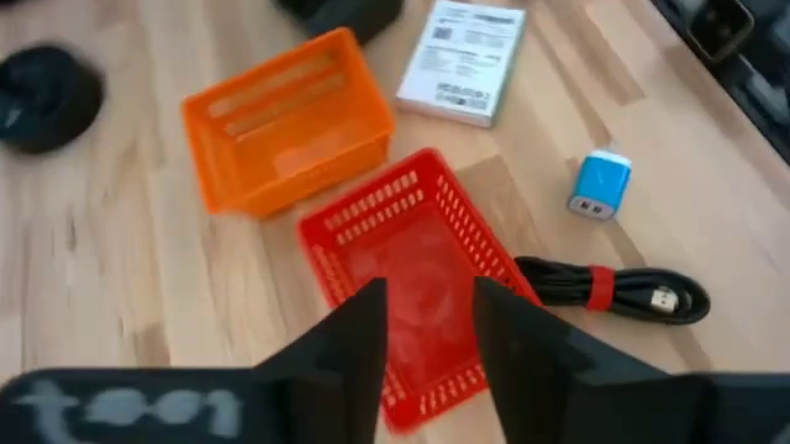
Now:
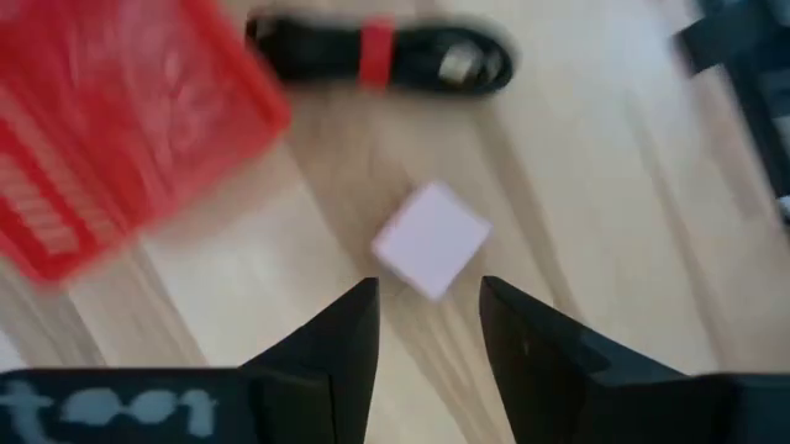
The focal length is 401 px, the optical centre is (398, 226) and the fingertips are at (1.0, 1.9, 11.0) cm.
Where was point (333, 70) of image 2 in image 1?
[563, 299]
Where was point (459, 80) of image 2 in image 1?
[668, 310]
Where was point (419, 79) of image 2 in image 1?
[634, 307]
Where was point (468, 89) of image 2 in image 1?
[671, 316]
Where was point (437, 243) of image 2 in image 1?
out of view
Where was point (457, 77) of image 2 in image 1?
[666, 307]
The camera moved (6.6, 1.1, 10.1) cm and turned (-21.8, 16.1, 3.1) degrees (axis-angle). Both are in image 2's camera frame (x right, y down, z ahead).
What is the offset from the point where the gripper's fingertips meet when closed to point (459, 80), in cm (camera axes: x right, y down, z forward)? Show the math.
Same point in image 1: (668, 310)
Lens distortion: small
Corrected for the turn = (668, 310) rotated by (21.8, -16.1, -3.1) degrees = (526, 144)
Disparity in x = 526 - 459 = 67 px
Pixels from centre = 526 - 398 = 128 px
Depth = (focal length * move right - pixels from centre * move ahead) / disparity = (401 * 6.6 - 128 * 10.1) / 67 = (2646.6 - 1292.8) / 67 = 1353.8 / 67 = 20.2 cm
Right of the camera = (x - centre x) * depth / focal length = (459 - 398) * 20.2 / 401 = 3.1 cm
Down from the camera = (y - centre y) * depth / focal length = (80 - 226) * 20.2 / 401 = -7.4 cm
From the fingertips = (right, down, depth) - fingertips = (3.1, -7.4, 20.2) - (1.0, 1.9, 11.0) = (2.1, -9.3, 9.2) cm
Between the fingers? no
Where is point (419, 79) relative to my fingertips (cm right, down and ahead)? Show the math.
Same point in image 1: (634, 307)
Lens distortion: small
Corrected for the turn = (634, 307) rotated by (21.8, -16.1, -3.1) degrees = (500, 143)
Disparity in x = 500 - 419 = 81 px
Pixels from centre = 500 - 398 = 102 px
Depth = (focal length * move right - pixels from centre * move ahead) / disparity = (401 * 6.6 - 102 * 10.1) / 81 = (2646.6 - 1030.2) / 81 = 1616.4 / 81 = 20.0 cm
Right of the camera = (x - centre x) * depth / focal length = (419 - 398) * 20.0 / 401 = 1.0 cm
Down from the camera = (y - centre y) * depth / focal length = (79 - 226) * 20.0 / 401 = -7.3 cm
From the fingertips = (right, down, depth) - fingertips = (1.0, -7.3, 20.0) - (1.0, 1.9, 11.0) = (0.0, -9.2, 9.0) cm
Between the fingers? no
